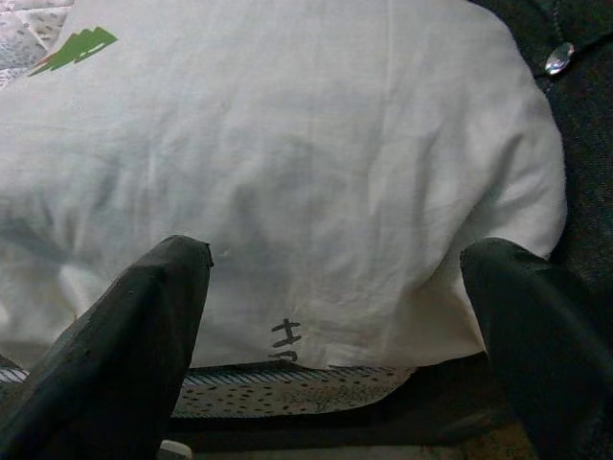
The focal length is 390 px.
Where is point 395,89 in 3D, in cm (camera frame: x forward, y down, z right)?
(18.6, -6.5, 4.3)

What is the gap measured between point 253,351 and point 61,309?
112mm

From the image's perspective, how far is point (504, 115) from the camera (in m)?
0.190

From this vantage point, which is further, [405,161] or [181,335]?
[405,161]

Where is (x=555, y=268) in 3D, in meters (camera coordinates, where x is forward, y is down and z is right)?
(0.076, 0.008, 0.049)

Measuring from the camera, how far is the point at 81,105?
0.196m

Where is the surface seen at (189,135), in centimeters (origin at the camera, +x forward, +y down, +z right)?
(18.7, -4.3, -5.5)

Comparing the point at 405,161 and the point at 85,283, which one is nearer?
the point at 405,161

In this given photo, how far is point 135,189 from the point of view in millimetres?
191

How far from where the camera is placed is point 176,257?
0.274ft

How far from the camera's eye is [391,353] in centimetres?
23.6

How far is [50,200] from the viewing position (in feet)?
0.642

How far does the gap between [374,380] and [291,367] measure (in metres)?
0.097

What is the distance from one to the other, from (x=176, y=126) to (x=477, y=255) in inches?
5.85

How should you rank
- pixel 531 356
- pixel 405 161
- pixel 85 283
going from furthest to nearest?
pixel 85 283, pixel 405 161, pixel 531 356

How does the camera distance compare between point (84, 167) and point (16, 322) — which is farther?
point (16, 322)

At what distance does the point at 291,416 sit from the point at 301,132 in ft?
1.264

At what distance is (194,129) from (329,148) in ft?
0.212

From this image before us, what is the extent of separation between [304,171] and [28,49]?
1.351 feet

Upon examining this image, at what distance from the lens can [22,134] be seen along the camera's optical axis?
0.646 ft

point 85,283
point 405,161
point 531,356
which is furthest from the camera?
point 85,283

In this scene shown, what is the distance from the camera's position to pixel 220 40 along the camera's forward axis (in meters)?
0.199

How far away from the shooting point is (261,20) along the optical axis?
20.3cm
